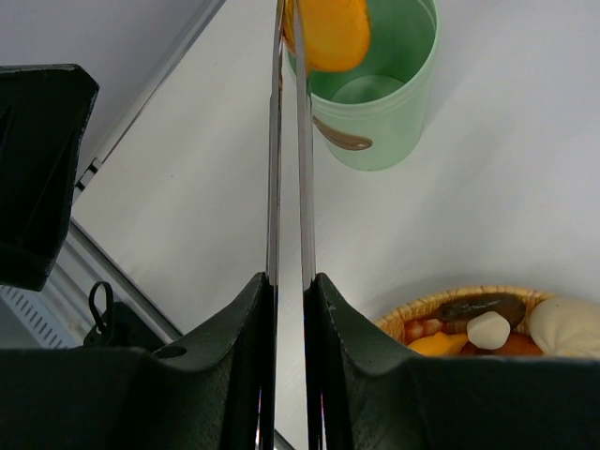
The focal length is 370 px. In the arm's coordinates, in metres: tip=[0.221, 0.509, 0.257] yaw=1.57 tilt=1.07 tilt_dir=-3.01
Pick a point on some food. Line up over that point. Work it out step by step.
Food: pixel (563, 322)
Where the gripper would land: (350, 288)
Offset right in the image ≈ 0.169 m
Offset up in the image ≈ -0.029 m
Image right, in the arm's axes = (cos(yaw), sin(yaw)) = (cos(1.57), sin(1.57)) = (0.001, 1.000)
Image up, in the arm's axes = (-sin(yaw), cos(yaw)) = (-1.000, 0.001)
Move = offset right × image right + offset up × image up = 0.169 × (0.001, 1.000) + (-0.029) × (-1.000, 0.001) = (0.029, 0.169) m
Goal = tip + move = (0.221, 0.509) + (0.029, 0.169) = (0.250, 0.678) m
Distance to move = √(0.029² + 0.169²) = 0.171 m
Lined up to begin with (within 0.02 m)? 0.171 ≥ 0.02, so no
